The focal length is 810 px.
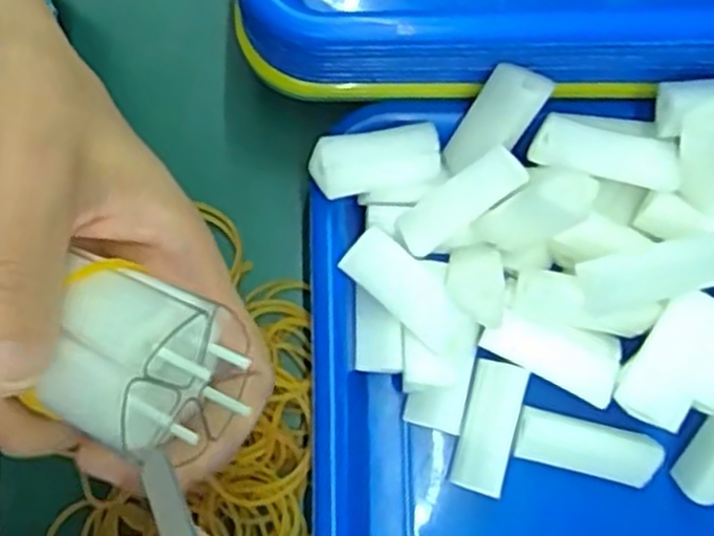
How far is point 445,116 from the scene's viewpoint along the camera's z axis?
298 millimetres

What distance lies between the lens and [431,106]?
0.972 feet

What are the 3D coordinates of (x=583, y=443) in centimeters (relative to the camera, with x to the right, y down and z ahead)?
(7.7, 6.0, 29.5)

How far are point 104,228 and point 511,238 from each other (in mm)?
148

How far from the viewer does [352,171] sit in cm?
27.5

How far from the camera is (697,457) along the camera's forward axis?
0.965ft

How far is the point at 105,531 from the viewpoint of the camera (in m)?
0.28

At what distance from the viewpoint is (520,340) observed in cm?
29.5

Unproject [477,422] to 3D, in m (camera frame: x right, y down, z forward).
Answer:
(0.041, 0.054, 0.297)

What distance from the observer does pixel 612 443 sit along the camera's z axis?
0.29m

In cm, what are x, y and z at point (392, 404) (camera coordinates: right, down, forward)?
(1.2, 5.0, 30.8)

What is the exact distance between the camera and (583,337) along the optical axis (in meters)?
0.30

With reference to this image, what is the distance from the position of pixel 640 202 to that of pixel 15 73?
0.21 m

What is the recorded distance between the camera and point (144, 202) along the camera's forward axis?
0.664ft
